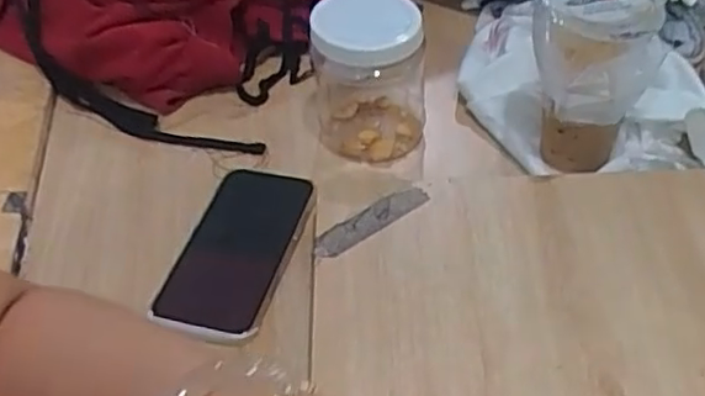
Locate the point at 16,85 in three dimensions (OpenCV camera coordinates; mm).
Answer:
(-298, -101, 750)

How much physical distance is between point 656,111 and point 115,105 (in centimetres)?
50.2

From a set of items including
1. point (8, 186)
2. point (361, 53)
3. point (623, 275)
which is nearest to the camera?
point (623, 275)

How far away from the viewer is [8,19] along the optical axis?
30.15 inches

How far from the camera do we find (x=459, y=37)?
0.815 meters

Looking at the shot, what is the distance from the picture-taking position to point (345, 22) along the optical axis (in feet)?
2.021

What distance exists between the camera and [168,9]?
735mm

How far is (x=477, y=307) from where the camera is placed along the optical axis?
19.82 inches

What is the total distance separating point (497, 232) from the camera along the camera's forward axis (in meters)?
0.547

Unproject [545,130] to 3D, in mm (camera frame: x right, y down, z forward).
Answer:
(173, -60, 634)

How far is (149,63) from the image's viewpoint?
0.711 m

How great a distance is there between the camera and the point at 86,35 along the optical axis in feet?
2.372

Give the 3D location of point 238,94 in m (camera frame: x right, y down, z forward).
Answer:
(-0.103, -0.099, 0.746)

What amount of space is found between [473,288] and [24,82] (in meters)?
0.485

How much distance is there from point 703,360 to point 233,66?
19.93 inches

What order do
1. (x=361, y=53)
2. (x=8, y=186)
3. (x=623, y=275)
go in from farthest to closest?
1. (x=8, y=186)
2. (x=361, y=53)
3. (x=623, y=275)

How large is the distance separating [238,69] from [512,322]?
39.1 centimetres

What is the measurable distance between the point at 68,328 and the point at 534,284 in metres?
0.311

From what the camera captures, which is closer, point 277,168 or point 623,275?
point 623,275

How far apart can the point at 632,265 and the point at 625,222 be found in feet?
0.144

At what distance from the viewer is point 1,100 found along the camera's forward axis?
73.6cm

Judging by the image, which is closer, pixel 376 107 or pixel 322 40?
pixel 322 40
